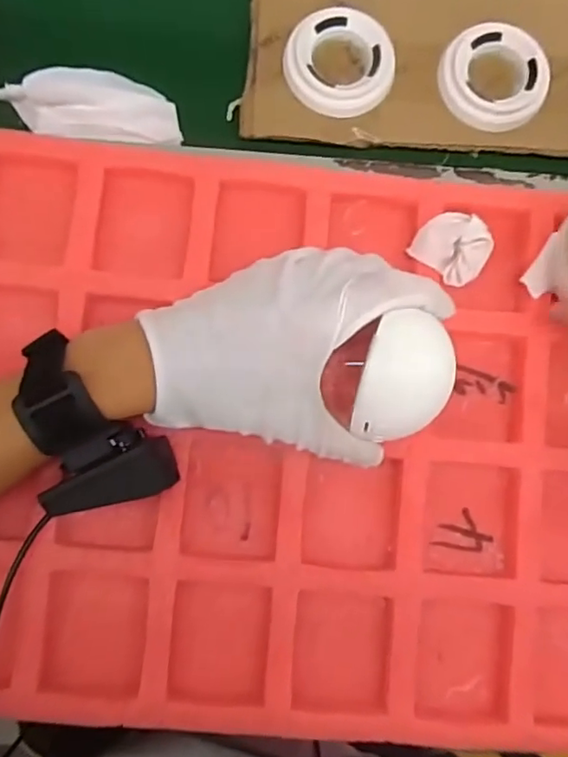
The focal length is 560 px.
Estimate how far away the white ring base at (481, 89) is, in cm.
37.4
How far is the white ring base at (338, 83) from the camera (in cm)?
37.1
